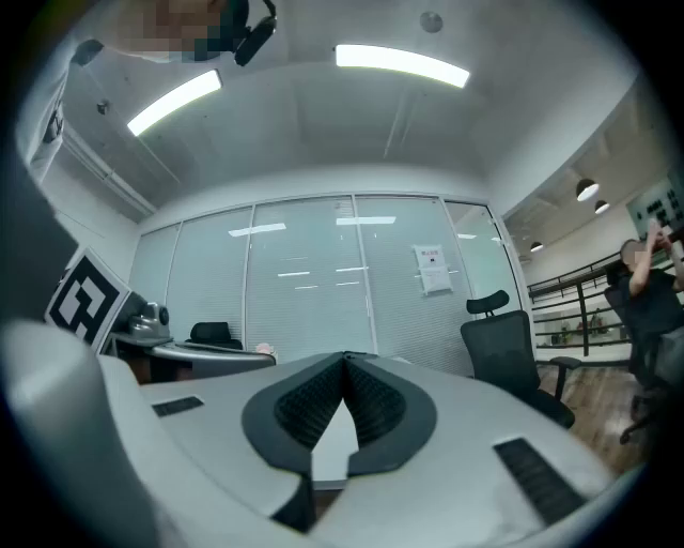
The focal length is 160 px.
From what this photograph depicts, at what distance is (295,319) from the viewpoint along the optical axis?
1323 mm

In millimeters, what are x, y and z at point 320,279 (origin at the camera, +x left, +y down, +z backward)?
(198, 81, -1436)

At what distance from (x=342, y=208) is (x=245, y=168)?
58.29 inches

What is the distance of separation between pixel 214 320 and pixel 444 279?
2.308 m

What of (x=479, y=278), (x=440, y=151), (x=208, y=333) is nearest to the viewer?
(x=208, y=333)

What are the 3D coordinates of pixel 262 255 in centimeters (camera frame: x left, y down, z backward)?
(78.1, -15.3, -148.6)

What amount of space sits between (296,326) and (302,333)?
77mm

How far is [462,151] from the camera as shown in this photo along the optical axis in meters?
2.151

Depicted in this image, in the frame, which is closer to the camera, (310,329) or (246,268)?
(310,329)

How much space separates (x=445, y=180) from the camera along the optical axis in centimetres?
195.8

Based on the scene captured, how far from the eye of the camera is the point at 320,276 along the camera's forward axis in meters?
1.446

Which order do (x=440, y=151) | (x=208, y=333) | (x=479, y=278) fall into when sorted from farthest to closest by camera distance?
(x=440, y=151), (x=479, y=278), (x=208, y=333)

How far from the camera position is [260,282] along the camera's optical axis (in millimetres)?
1405

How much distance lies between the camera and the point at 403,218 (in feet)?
5.550

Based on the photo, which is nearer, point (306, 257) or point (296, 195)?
point (306, 257)

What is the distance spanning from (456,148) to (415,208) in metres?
1.940

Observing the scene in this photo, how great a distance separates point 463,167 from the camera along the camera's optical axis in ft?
6.937

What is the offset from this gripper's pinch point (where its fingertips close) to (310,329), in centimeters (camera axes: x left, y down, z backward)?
(26.0, 43.8, -119.7)

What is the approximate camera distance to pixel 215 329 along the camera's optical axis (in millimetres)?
1183

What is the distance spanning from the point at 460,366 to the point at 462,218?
1786mm

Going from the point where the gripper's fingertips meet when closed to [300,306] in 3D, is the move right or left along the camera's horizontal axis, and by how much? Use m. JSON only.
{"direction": "left", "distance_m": 0.351}

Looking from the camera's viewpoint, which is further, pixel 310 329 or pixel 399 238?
pixel 399 238

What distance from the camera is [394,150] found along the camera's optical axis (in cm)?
201.1

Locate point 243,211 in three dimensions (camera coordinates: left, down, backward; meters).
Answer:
(1.146, -0.689, -1.641)

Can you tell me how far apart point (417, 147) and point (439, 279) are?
218.0 cm

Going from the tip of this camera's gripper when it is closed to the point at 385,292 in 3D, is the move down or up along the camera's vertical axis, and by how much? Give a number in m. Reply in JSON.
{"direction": "down", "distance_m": 0.146}

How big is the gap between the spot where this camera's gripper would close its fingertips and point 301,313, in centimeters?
131.7
